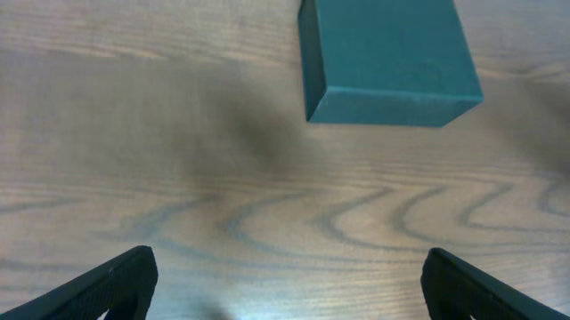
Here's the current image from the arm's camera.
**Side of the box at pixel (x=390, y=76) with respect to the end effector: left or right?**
right

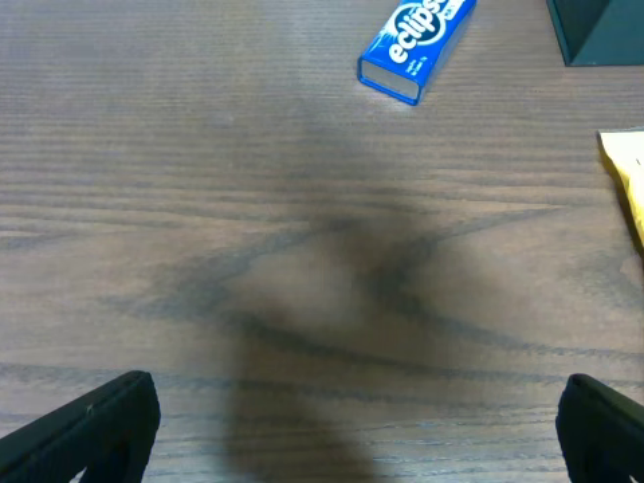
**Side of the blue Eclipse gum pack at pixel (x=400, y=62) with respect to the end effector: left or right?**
right

